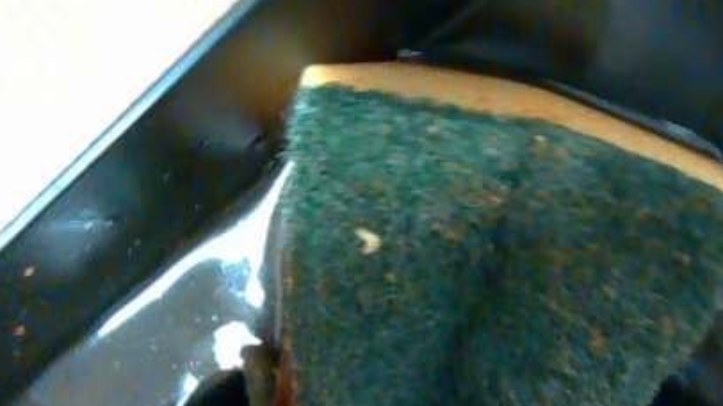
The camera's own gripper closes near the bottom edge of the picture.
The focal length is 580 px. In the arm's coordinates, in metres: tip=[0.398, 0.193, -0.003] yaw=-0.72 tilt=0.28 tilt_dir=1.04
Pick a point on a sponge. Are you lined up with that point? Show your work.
Sponge: at (513, 248)
Going straight down, the gripper lands at: (439, 403)
Gap right in the image ≈ 0.009 m
Gap up in the image ≈ 0.033 m
Image right, in the arm's axes = (cos(yaw), sin(yaw)) = (cos(-0.72), sin(-0.72)) = (0.752, -0.659)
Image up, in the arm's axes = (-sin(yaw), cos(yaw)) = (0.659, 0.752)
Move = gap right × image right + gap up × image up = 0.009 × (0.752, -0.659) + 0.033 × (0.659, 0.752) = (0.029, 0.019) m
Goal = tip + move = (0.398, 0.193) + (0.029, 0.019) = (0.427, 0.212) m
Length of the move = √(0.029² + 0.019²) = 0.035 m
Lined up (within 0.02 m)? 0.035 ≥ 0.02, so no
